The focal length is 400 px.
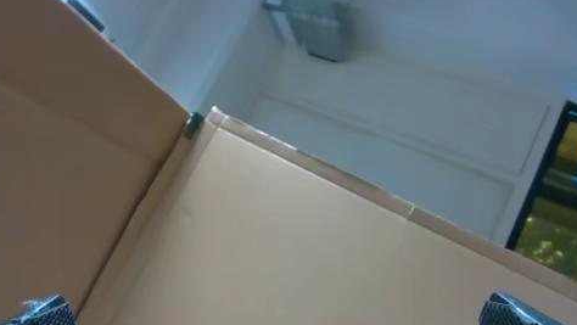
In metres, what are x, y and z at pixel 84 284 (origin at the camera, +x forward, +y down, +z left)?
(0.760, 0.241, 0.403)

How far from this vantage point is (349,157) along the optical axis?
2708 millimetres

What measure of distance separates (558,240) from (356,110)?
1.47 meters

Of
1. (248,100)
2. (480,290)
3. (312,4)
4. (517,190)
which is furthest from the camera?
(248,100)

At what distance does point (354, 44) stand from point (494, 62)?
0.99 m

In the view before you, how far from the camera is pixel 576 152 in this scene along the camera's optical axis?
2.40 m

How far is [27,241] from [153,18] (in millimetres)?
2260

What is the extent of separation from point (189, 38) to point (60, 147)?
2378 millimetres

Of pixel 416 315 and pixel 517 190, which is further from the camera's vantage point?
pixel 517 190

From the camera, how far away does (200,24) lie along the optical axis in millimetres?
2833

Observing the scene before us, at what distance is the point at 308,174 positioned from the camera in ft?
2.87

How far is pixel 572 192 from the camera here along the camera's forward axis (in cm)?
234.4

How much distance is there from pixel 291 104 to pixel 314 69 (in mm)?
322

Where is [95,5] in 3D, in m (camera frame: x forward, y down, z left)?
(2.236, -0.891, 1.096)

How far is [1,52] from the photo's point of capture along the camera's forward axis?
514 mm

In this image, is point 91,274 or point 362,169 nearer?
point 91,274

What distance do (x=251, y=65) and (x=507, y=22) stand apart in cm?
168.3

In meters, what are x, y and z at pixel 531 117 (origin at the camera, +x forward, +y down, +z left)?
(2.494, -0.280, -1.517)

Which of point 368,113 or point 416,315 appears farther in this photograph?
point 368,113

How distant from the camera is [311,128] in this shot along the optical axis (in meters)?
2.87

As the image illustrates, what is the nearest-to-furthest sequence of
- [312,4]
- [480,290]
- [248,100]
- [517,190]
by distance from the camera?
[480,290], [517,190], [312,4], [248,100]

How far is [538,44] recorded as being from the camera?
88.50 inches

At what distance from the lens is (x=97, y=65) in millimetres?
649
